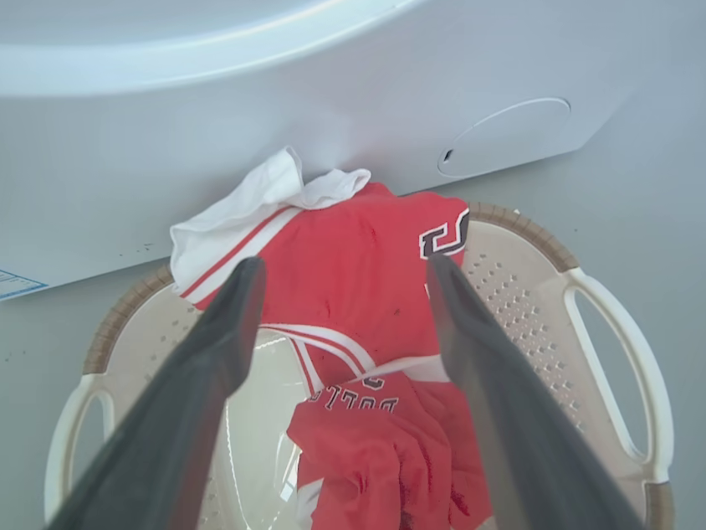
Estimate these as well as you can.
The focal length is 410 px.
Can you tell me which is farther away, the clothes @ <365, 455> or pixel <371, 15>?
Answer: clothes @ <365, 455>
Guess how far pixel <79, 227> is from the lens. (in mm) Number only.
Answer: 302
distance from camera to pixel <391, 141>? (in mm) Number only.
Answer: 304
Is pixel <91, 307> nearer the camera than pixel <478, 3> is?
Answer: No.
